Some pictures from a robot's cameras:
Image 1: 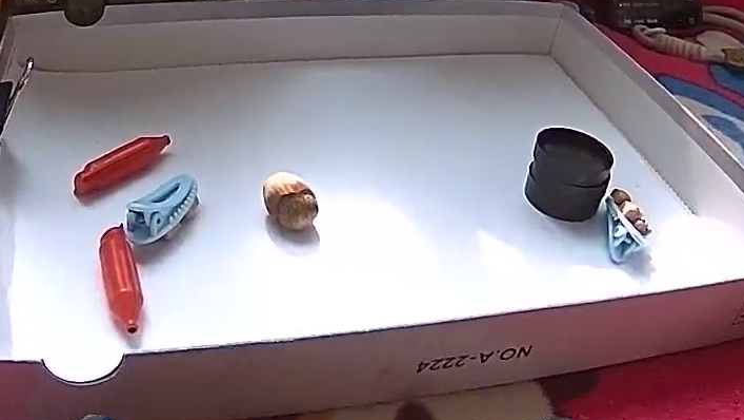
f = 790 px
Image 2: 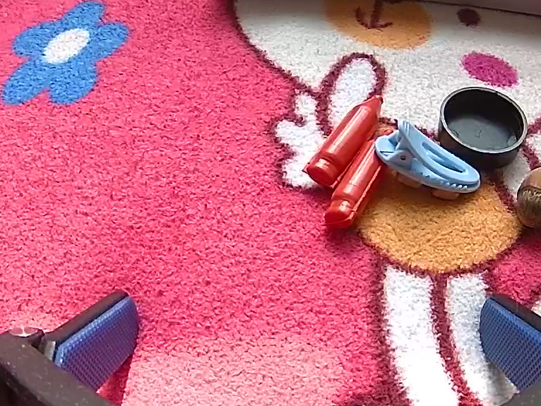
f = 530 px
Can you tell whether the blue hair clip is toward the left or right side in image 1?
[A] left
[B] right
[A] left
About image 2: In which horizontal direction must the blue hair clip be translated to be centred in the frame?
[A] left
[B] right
[A] left
